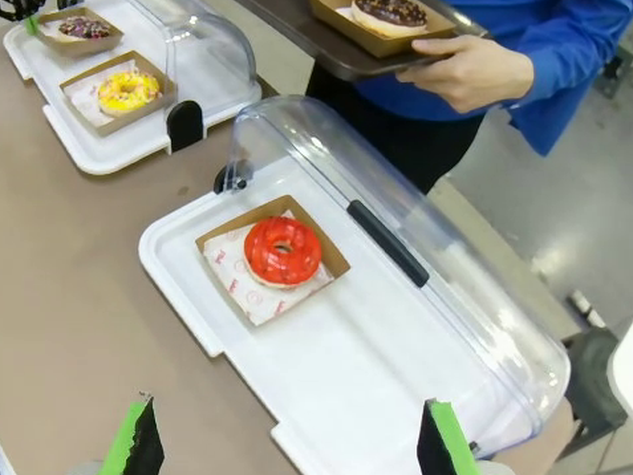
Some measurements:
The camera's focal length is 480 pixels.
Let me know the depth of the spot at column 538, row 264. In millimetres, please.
Approximately 1944 millimetres.

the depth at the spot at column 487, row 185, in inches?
83.6 inches or so.

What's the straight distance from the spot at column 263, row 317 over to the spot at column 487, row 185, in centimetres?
Close to 183.1 centimetres.

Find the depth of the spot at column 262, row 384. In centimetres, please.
Looks like 49.2 centimetres.

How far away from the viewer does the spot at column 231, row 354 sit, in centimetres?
The camera is 49.5 centimetres from the spot at column 231, row 354.

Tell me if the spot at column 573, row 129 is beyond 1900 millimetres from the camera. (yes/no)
yes

